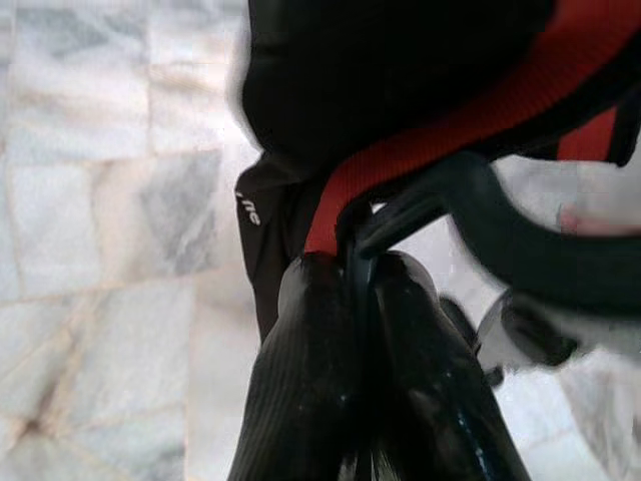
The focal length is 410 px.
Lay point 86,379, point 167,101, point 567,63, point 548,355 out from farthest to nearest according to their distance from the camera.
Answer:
point 167,101
point 86,379
point 548,355
point 567,63

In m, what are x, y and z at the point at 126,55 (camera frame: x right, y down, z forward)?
(-0.413, -0.383, 0.831)

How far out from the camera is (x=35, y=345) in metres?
0.704

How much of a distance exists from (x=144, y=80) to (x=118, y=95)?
0.198 feet

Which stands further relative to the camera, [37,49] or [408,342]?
[37,49]

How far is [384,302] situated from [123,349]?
2.534 ft

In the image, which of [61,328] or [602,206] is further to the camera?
[602,206]

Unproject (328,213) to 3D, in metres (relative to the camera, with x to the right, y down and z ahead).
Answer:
(0.001, -0.005, 0.084)

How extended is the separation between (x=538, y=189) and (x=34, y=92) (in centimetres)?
106.3

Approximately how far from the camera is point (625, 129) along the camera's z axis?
8.9 cm

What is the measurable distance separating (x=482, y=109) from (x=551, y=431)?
88.4cm

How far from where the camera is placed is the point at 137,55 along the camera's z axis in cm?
83.3

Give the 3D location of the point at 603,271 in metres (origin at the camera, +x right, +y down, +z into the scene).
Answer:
(0.035, 0.004, 0.050)

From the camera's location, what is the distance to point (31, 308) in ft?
2.348

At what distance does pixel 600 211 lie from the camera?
87.3 cm

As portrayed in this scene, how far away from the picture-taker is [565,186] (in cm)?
87.5

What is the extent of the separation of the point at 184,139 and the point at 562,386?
883mm

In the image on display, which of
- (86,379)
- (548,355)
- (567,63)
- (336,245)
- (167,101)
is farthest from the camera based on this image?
(167,101)

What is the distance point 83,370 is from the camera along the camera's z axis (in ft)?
2.314

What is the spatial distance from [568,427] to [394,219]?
0.896 metres

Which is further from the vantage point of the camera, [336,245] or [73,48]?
[73,48]

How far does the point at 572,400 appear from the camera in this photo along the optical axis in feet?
2.527

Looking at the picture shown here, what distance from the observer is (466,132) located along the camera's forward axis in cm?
6.4
